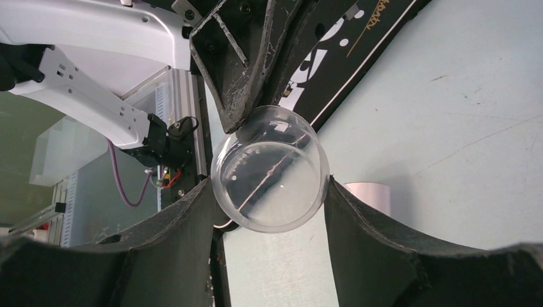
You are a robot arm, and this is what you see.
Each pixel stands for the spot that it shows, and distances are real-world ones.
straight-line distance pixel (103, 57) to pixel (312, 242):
0.689m.
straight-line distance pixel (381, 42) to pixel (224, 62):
0.386m.
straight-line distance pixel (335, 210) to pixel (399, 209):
0.320m.
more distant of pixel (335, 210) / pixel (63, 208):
Pixel (63, 208).
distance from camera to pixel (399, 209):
0.391m.
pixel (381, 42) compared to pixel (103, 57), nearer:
Pixel (381, 42).
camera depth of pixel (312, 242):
0.435m.
